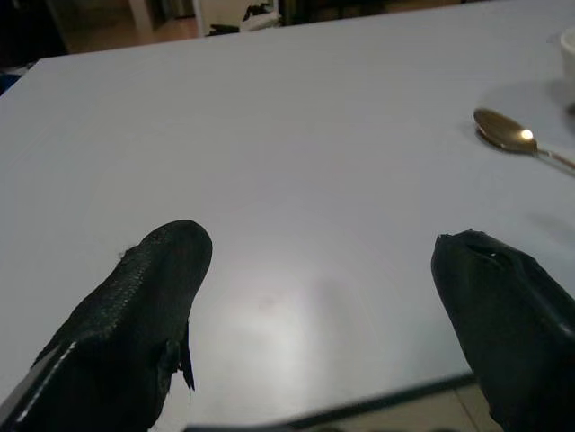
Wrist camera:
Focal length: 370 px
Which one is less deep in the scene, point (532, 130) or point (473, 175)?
point (473, 175)
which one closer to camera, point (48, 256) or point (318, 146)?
point (48, 256)
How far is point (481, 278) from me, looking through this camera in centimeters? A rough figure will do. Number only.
8
